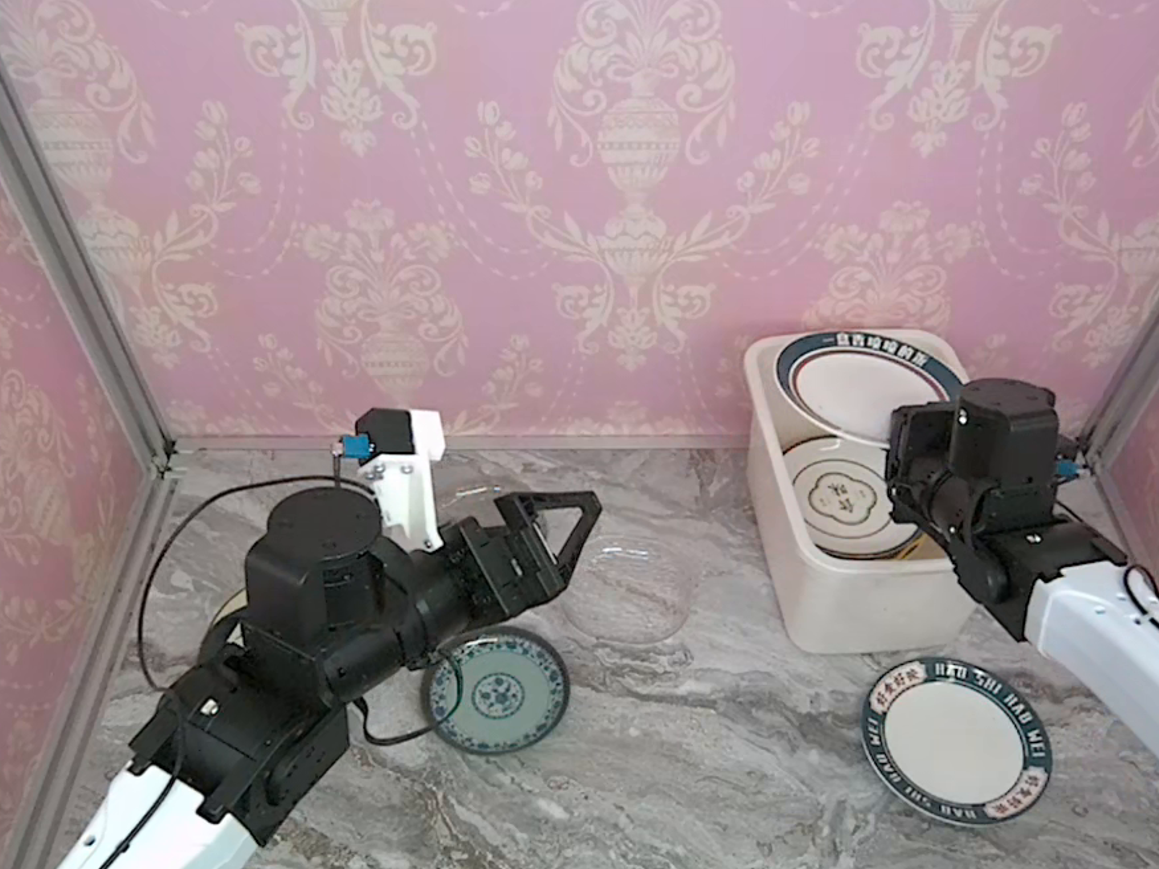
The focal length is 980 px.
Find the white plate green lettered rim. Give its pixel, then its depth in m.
(955, 739), 0.988 m
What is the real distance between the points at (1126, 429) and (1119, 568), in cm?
72.2
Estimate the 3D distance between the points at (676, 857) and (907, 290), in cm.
66.7
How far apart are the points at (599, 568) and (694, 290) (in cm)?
32.9
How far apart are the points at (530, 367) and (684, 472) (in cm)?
22.8
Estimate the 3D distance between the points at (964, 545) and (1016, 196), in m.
0.52
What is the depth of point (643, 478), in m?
1.21
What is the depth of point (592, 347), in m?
1.16
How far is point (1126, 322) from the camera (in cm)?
113.7
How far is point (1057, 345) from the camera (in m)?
1.17
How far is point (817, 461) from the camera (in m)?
1.17
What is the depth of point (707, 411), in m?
1.24
